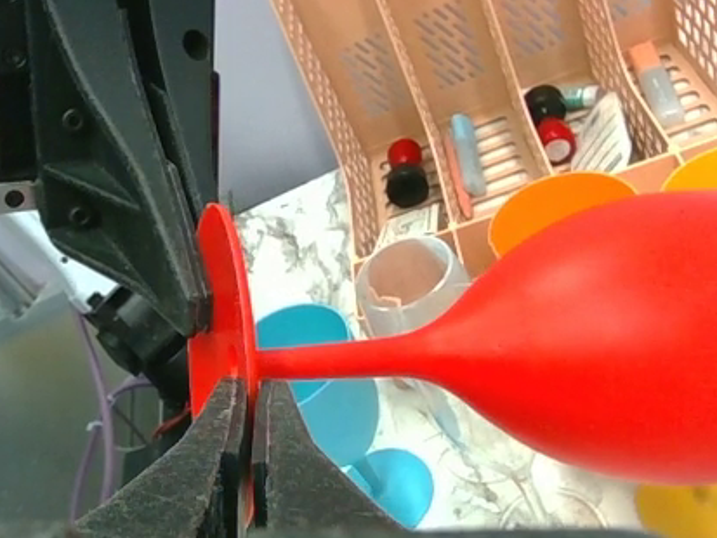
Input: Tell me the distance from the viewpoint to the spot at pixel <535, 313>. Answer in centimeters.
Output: Roughly 17.7 centimeters from the viewpoint.
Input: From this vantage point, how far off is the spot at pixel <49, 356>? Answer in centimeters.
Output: I'd say 81.9 centimeters.
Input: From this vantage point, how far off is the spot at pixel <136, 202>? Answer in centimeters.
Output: The depth is 19.7 centimeters.
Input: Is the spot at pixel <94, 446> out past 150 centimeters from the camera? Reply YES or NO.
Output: NO
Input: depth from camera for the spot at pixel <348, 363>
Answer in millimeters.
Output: 175 millimeters from the camera.
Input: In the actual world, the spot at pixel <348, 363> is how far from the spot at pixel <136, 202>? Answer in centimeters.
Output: I get 7.3 centimeters.
